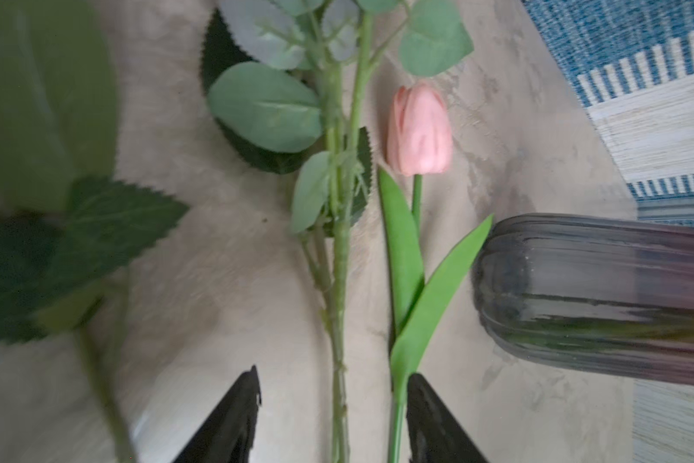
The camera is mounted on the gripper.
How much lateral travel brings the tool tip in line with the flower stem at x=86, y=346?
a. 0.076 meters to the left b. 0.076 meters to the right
a. 0.076 meters to the left
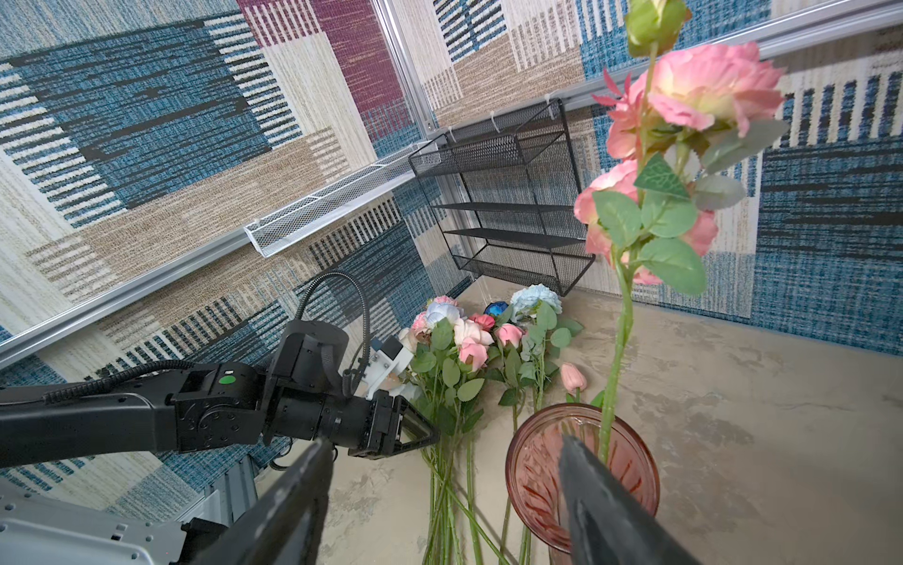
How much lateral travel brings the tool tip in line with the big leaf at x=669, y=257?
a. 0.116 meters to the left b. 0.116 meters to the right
b. 0.116 meters to the right
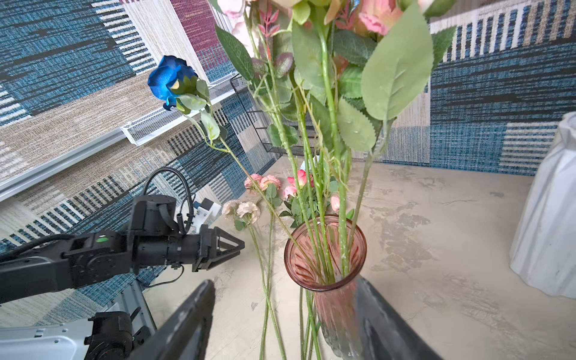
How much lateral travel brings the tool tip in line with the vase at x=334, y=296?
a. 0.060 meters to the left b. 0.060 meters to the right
b. 0.060 meters to the right
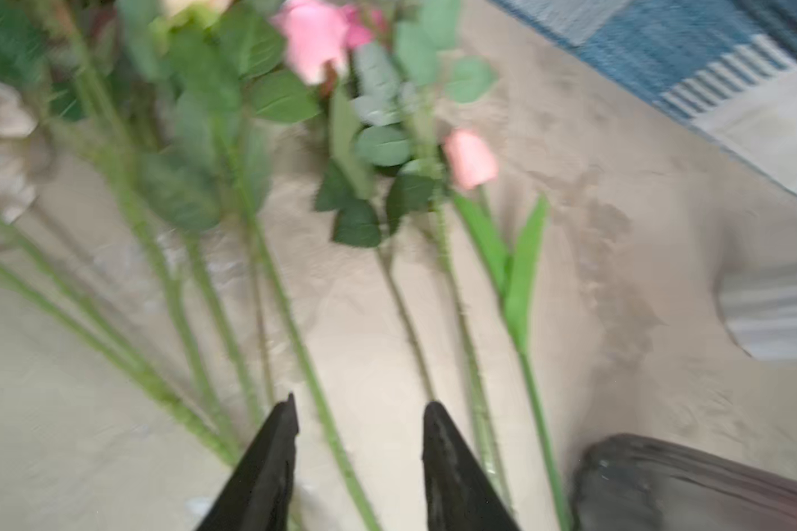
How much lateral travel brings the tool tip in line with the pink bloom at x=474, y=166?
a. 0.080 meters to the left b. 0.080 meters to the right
b. 0.080 meters to the right
